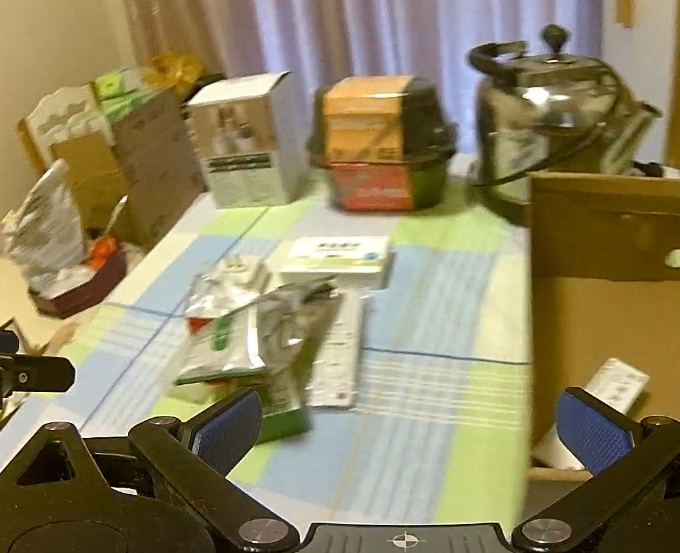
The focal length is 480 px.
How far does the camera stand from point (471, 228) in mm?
611

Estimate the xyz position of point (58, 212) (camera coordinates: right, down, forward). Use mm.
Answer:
(-784, -172, 1171)

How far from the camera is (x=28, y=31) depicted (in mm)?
1427

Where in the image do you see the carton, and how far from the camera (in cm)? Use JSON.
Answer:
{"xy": [619, 210], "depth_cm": 42.7}

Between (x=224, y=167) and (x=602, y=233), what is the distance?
0.542 meters

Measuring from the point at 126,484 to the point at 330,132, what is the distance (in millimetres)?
578

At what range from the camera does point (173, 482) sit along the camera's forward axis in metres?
0.069

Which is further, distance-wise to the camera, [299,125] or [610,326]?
[299,125]

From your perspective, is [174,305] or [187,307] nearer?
[187,307]

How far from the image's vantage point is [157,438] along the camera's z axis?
0.083 m

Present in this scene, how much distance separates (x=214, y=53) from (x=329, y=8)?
529 millimetres

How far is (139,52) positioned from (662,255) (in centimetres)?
207.3

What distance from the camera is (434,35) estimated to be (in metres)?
1.465

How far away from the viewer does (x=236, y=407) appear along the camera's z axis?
10.5cm

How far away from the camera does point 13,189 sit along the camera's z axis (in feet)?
5.095

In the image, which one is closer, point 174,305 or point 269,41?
point 174,305

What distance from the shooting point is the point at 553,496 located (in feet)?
0.673

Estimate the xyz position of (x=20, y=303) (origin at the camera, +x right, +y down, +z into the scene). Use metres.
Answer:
(-0.953, 0.078, 1.211)
